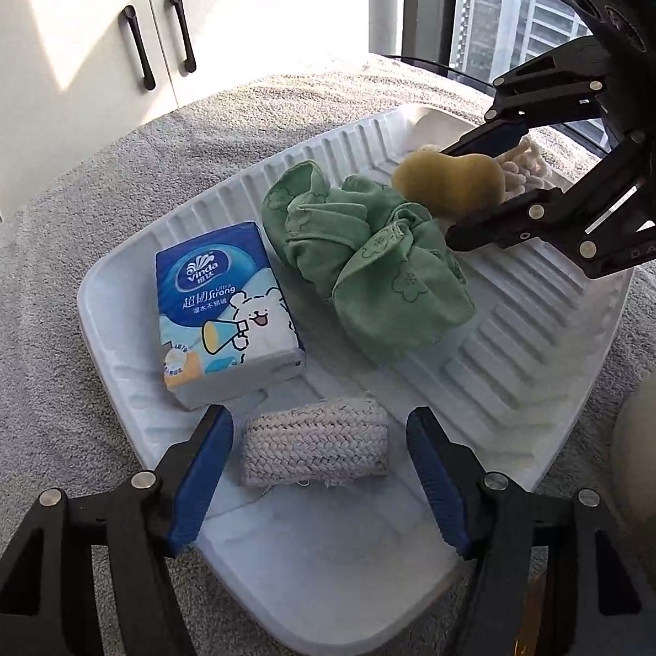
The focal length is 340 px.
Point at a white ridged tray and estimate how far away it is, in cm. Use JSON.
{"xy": [334, 570], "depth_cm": 9.9}
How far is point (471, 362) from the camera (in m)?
0.14
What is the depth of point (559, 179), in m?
0.17
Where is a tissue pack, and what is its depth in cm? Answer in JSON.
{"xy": [229, 340], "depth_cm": 12.0}
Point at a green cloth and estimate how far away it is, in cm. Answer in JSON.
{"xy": [373, 253], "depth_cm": 11.7}
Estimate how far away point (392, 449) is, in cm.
12.3
